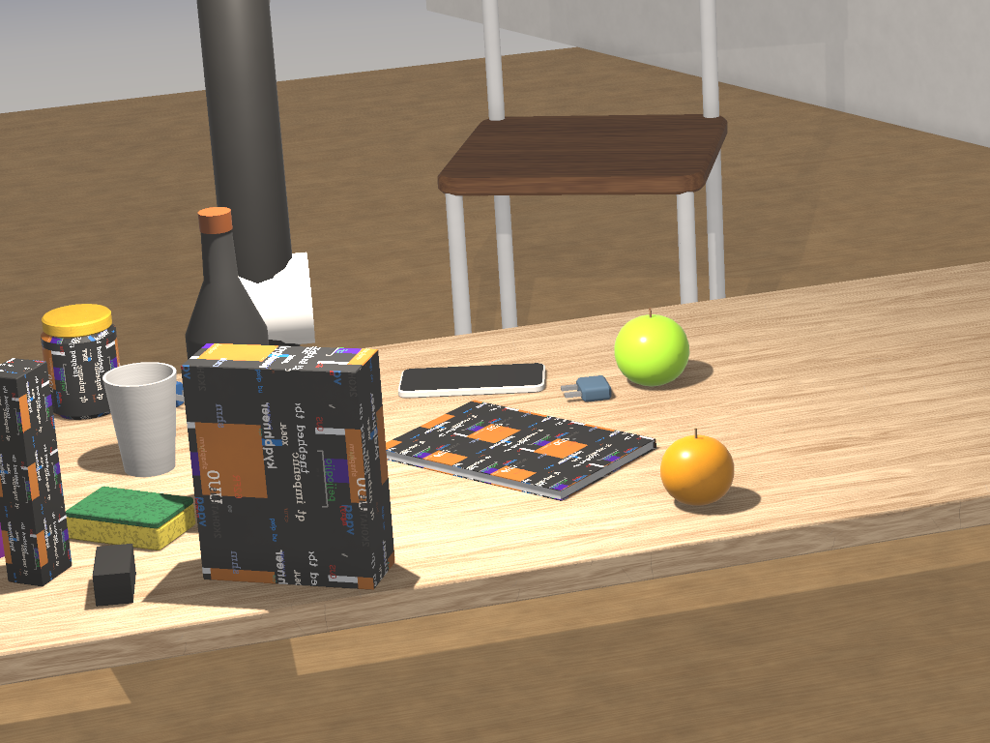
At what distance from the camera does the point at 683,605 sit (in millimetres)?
3676

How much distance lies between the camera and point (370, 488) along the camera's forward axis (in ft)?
7.38

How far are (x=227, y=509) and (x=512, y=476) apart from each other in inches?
12.56

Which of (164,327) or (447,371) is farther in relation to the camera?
(164,327)

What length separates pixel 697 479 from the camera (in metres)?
2.37

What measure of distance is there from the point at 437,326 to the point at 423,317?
65 mm

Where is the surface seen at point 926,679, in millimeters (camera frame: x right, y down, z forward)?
(570, 407, 3409)

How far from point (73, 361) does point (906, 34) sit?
3748mm

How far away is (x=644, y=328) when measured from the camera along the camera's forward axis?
2690 mm

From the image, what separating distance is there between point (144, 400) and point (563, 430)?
41.6 cm

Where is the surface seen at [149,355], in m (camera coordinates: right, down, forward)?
(-0.654, -0.030, 4.883)

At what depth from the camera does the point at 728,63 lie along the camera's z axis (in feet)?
21.91

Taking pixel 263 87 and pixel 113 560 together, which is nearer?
pixel 113 560

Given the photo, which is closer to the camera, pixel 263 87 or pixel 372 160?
pixel 263 87

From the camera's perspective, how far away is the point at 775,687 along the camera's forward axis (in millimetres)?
3414

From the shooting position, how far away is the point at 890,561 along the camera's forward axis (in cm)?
377.5

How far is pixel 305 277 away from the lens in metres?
2.60
